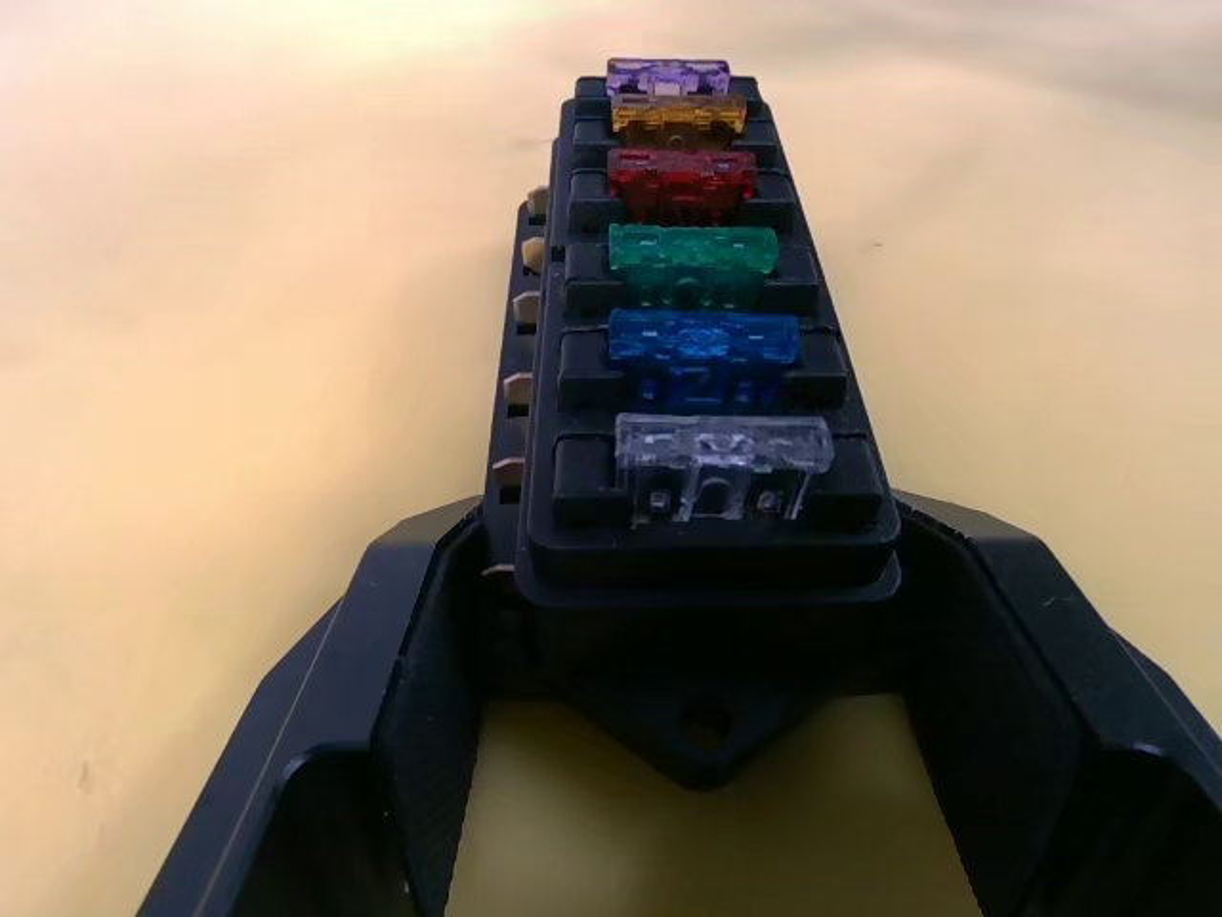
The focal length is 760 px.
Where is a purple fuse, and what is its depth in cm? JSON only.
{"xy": [631, 75], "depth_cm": 13.5}
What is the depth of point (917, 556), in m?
0.081
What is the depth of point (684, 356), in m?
0.083
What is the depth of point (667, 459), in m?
0.069
